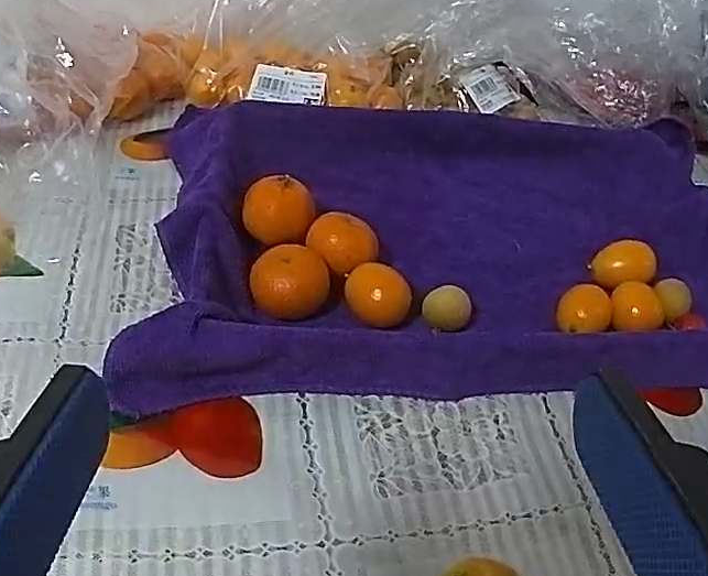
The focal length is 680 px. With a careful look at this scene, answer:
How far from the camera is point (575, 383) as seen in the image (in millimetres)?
343

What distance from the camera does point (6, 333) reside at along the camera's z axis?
331mm

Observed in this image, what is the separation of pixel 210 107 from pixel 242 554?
0.35 meters

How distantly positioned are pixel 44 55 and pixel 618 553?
0.45 metres

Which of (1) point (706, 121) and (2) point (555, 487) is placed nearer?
(2) point (555, 487)

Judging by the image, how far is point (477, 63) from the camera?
0.51m

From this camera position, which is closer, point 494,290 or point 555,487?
point 555,487

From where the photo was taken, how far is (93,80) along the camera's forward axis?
432 millimetres

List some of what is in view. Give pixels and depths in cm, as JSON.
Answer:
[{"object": "small yellow-green fruit", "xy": [445, 307], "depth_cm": 35.7}, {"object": "purple towel", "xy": [498, 189], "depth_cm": 46.9}]

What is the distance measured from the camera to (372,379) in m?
0.33

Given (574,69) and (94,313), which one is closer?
(94,313)

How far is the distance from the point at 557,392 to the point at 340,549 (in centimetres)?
14.5

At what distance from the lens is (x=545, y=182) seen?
0.48 m

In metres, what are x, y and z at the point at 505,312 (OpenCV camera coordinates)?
(0.087, 0.015, 0.382)

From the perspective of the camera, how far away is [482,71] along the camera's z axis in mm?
513

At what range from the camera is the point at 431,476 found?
0.31 m

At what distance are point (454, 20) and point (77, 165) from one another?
1.026 ft

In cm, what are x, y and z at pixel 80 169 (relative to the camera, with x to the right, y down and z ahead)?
(-18.6, -7.7, 43.0)
